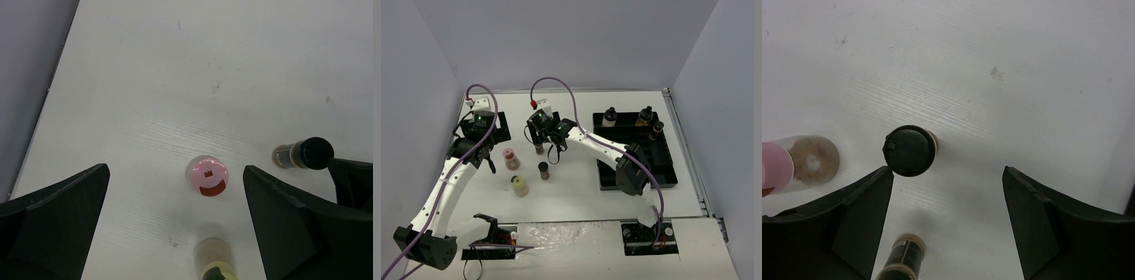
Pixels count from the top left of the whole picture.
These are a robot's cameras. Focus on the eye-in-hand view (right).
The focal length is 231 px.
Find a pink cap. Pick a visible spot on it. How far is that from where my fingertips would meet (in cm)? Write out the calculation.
Where the fingertips would meet: at (946, 171), depth ≈ 14.9 cm
Pink cap: at (773, 169), depth ≈ 18.6 cm
Forward = object depth − fingertip depth = 18.6 − 14.9 = 3.7 cm
Right of the fingertips ≈ -14.1 cm
Down from the fingertips ≈ 0.4 cm
Straight-line distance = √(forward² + right² + down²) = √(3.7² + (-14.1)² + 0.4²) = 14.6 cm
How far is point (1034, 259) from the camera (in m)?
0.093
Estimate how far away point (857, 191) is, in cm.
9.9
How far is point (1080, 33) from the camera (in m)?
0.279
